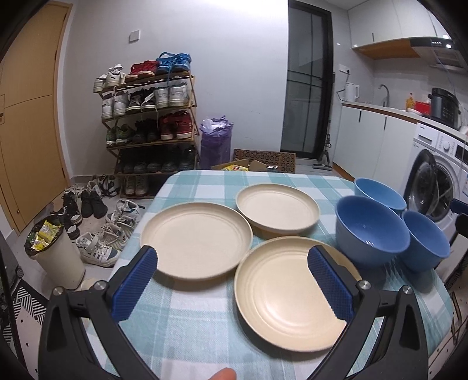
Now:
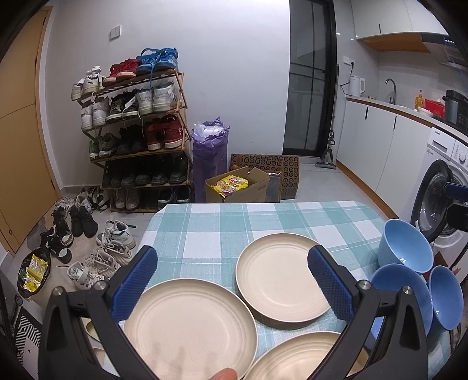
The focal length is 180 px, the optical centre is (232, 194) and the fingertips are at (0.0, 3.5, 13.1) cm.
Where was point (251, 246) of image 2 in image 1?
[248, 189]
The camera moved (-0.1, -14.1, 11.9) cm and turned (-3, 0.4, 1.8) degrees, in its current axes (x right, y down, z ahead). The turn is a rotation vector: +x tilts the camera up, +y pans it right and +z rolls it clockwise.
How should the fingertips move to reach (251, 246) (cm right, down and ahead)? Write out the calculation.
Match in image 1: (248, 189)
Lens distortion: small
With the camera's turn undone = (248, 189) rotated by (3, -0.4, -1.8) degrees = (246, 179)
Shift in y = 179 − 246 = -67 px
Pixels from centre = 179 − 194 = -15 px
Depth = (focal length × move down − pixels from centre × move ahead) / shift = (180 × (-14.1) − (-15) × 11.9) / (-67) = (-2538 − (-178.5)) / (-67) = -2359.5 / (-67) = 35.2 cm
Right of the camera ≈ 3.9 cm
Down from the camera ≈ 10.5 cm
Offset = (right, down, depth) − fingertips = (3.9, 10.5, 35.2) − (0.0, 3.5, 13.1) = (3.9, 7.0, 22.1) cm
Between the fingers? no
